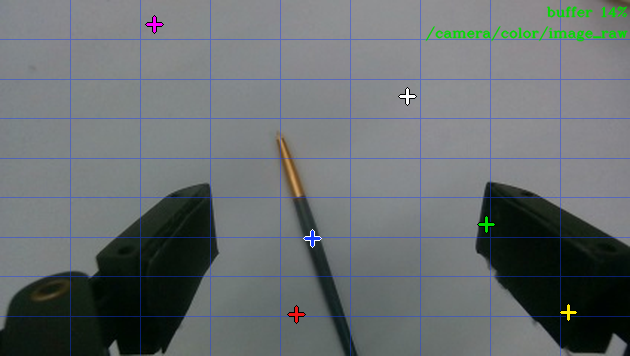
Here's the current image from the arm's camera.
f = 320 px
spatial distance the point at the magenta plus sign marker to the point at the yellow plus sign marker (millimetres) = 233
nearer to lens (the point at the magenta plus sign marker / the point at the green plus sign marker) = point at the green plus sign marker
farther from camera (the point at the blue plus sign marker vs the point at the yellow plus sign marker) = point at the blue plus sign marker
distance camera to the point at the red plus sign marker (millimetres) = 172
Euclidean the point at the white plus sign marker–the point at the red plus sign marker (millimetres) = 148
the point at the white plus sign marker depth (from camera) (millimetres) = 207
